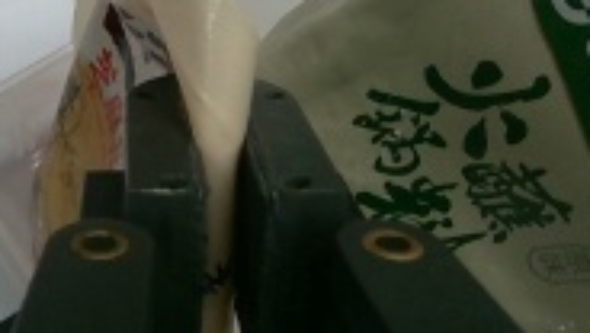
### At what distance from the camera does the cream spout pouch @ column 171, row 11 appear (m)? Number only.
0.09

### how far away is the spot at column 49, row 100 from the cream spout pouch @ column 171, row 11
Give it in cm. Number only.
15

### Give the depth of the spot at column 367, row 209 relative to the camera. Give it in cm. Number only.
19

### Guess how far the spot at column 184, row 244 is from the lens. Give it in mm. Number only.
79

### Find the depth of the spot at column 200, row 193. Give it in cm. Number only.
8

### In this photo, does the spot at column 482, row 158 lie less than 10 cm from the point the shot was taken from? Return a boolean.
False

